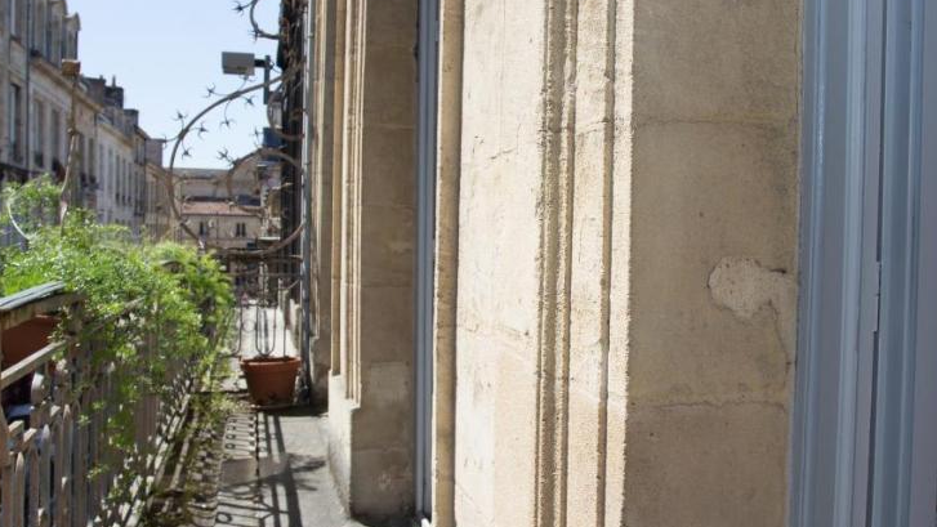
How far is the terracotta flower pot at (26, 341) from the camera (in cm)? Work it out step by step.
Opposite edges: (1, 352), (57, 324)
Actual span ≈ 23.7 cm
Apparent span = √((57 - 1)² + (352 - 324)²) = 63 px
Focal length ≈ 860 px
Distance = focal length · actual span / apparent span = 860 · 23.7 / 63 = 323.5 cm
